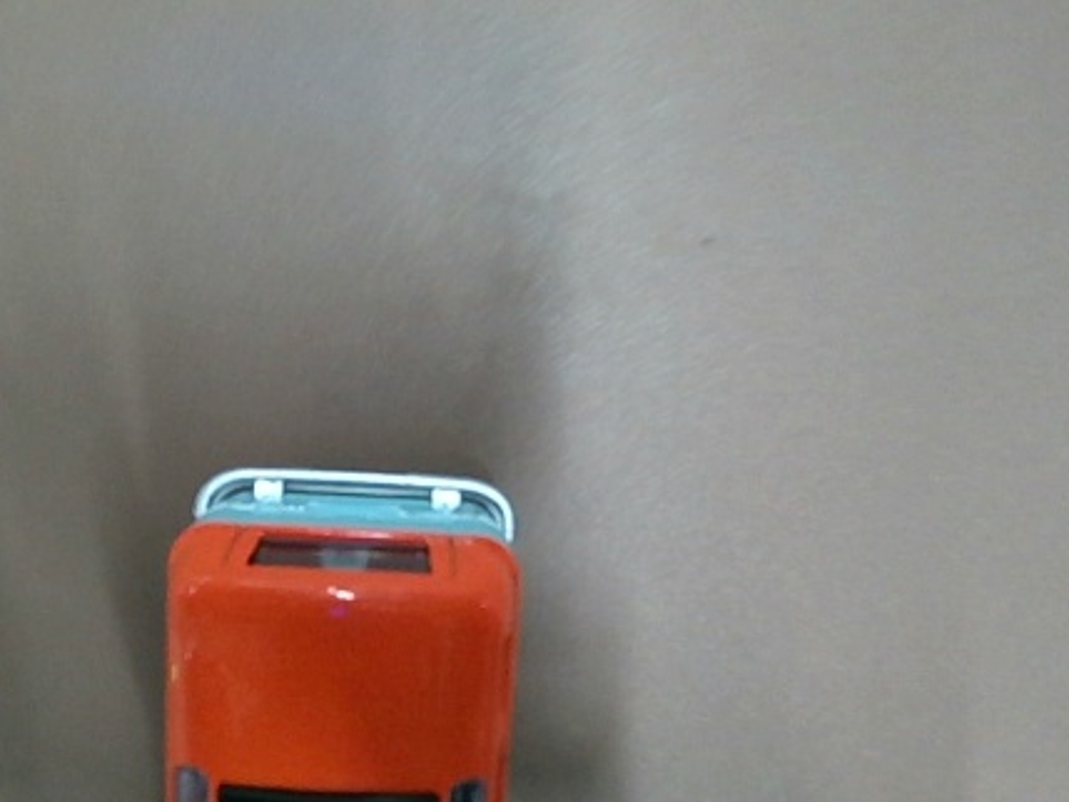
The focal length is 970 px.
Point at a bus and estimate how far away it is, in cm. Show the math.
Location: (345, 601)
Edge pixels: (167, 788), (503, 793)
Apparent size = sqrt((503 - 167)**2 + (793 - 788)**2) = 336 px
Real size ~ 4.4 cm
Depth = focal length * real size / apparent size = 970 * 4.4 / 336 = 12.7 cm
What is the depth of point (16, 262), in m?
0.164
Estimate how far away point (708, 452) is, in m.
0.171
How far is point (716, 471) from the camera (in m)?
0.171
